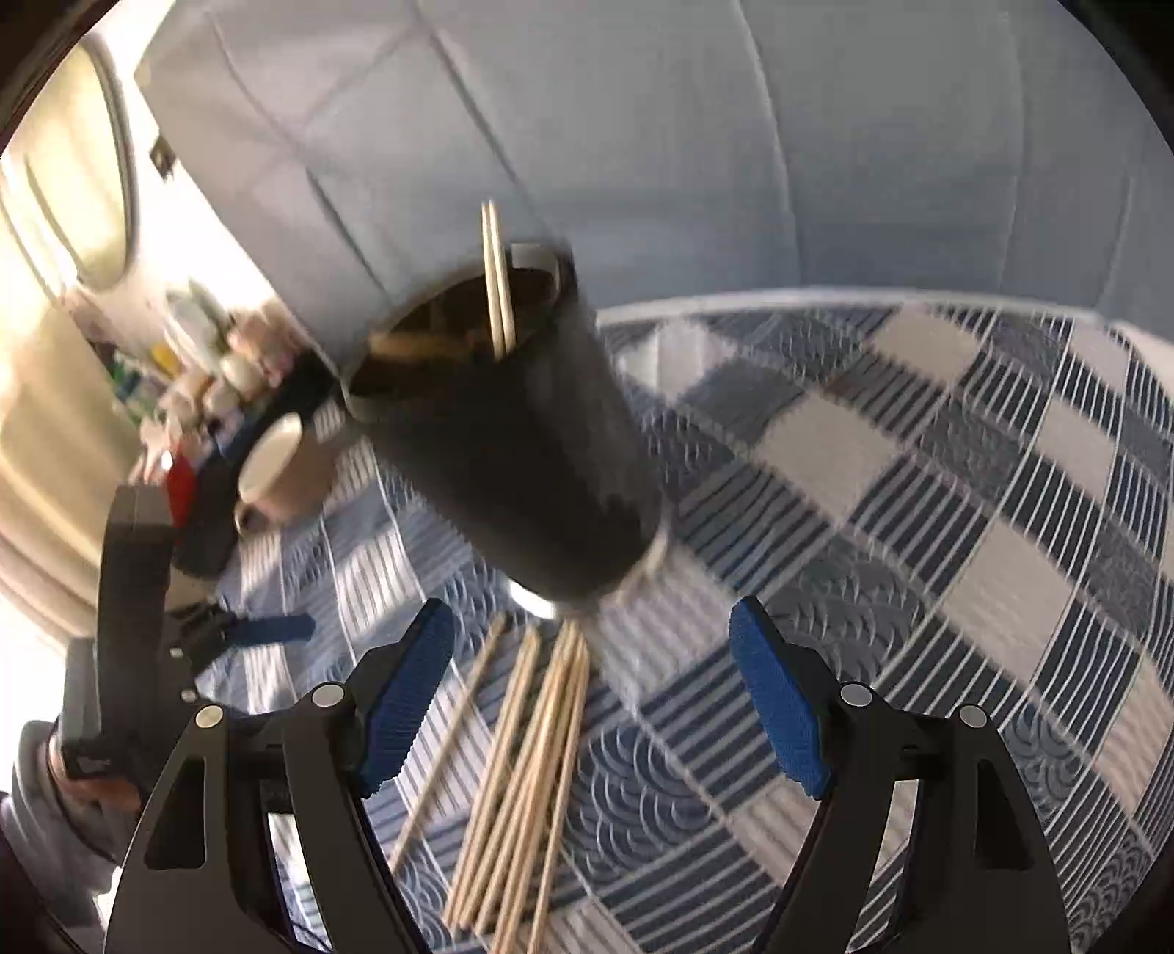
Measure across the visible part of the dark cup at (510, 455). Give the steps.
Real span ≈ 9.0 cm
Opposite edges: (437, 509), (614, 380)
Span in pixels = √((614 − 437)² + (509 − 380)²) = 219 px
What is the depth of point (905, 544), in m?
0.205
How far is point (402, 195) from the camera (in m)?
0.335
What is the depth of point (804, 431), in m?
0.273
